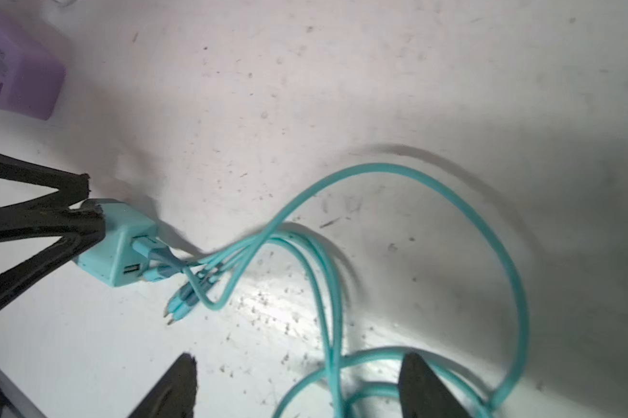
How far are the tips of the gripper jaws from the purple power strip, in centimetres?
28.7 centimetres
